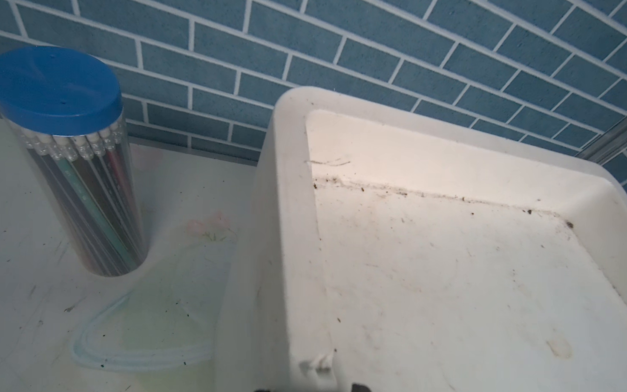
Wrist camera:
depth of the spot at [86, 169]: 21 cm
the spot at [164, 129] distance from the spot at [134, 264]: 22 cm
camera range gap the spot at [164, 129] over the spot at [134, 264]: 14 cm
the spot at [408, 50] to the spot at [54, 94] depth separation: 23 cm
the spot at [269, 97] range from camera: 44 cm
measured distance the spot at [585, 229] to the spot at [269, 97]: 39 cm
